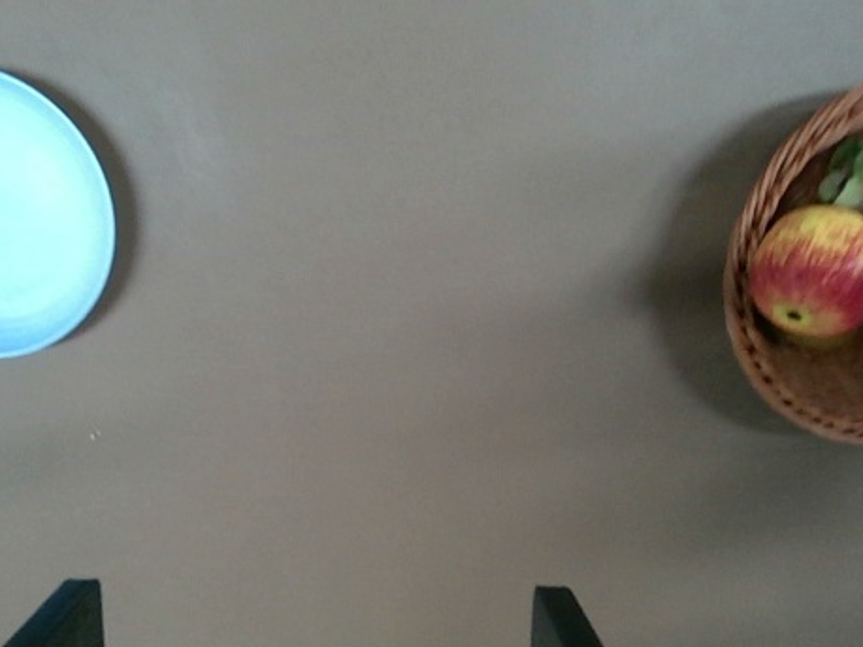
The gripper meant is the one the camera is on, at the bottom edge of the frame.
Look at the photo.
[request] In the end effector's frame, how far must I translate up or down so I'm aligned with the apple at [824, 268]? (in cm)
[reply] up by 8.7 centimetres
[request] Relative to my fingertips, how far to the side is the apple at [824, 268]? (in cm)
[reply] right by 26.3 centimetres
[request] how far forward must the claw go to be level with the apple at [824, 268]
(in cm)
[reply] roughly 24.4 centimetres
